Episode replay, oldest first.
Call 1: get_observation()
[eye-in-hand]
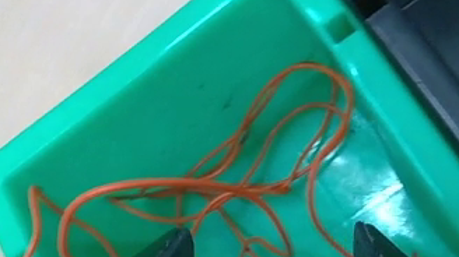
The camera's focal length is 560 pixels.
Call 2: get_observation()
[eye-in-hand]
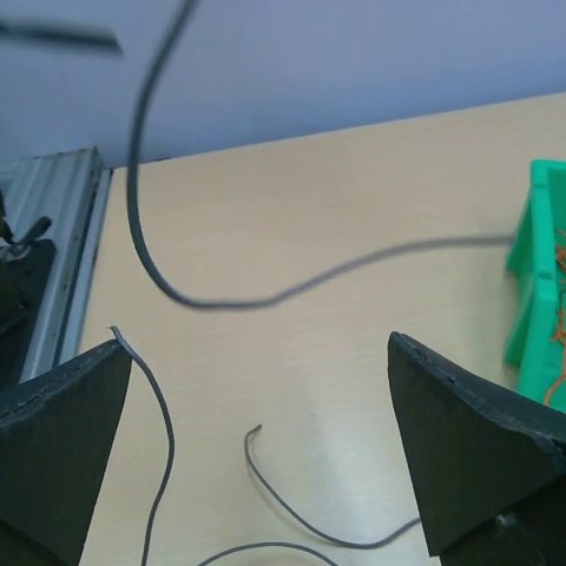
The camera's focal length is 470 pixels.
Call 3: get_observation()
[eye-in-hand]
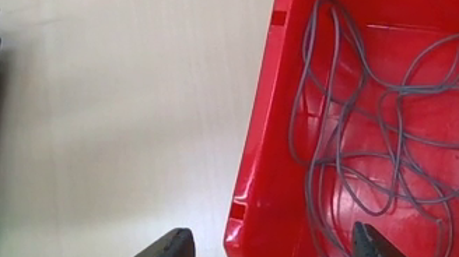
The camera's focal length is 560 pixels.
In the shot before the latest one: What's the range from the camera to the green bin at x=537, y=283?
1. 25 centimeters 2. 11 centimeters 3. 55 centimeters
1
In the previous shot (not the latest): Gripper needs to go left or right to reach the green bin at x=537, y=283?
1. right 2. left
1
